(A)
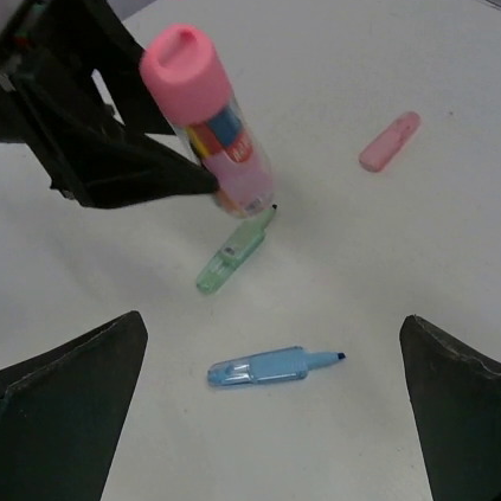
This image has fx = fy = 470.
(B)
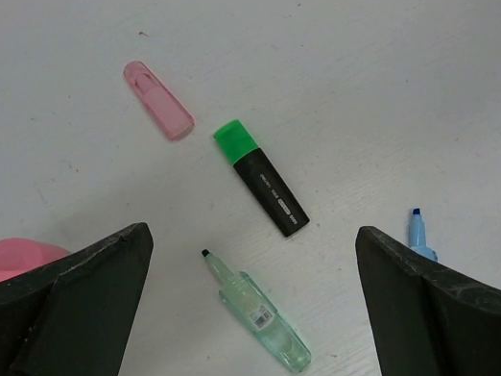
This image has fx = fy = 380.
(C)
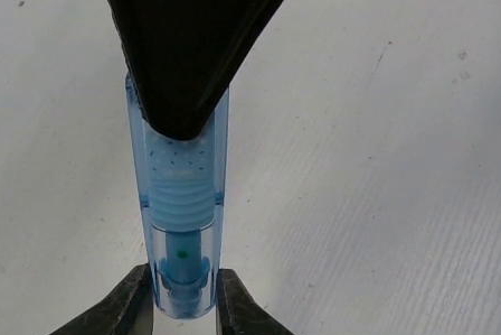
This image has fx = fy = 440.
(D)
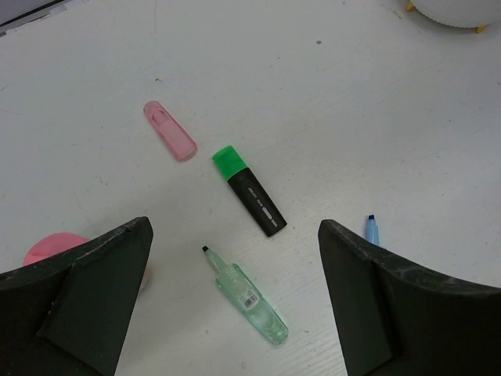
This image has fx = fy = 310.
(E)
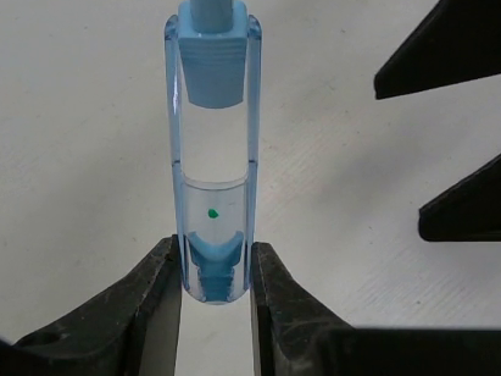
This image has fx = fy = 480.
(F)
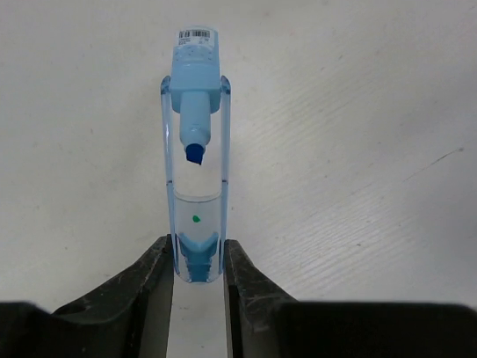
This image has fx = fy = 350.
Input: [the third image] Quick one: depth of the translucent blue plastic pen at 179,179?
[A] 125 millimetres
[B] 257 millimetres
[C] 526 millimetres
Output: A
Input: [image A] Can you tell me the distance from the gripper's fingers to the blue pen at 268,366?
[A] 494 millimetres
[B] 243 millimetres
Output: B
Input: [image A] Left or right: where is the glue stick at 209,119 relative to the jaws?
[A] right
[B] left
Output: B
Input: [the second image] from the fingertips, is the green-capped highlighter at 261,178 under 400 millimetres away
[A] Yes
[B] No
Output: A
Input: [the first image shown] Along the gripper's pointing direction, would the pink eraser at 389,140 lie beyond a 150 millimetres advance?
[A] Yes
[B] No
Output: A
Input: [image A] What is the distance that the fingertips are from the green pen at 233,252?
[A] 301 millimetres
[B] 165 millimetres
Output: A
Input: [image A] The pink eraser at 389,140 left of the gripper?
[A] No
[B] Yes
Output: A
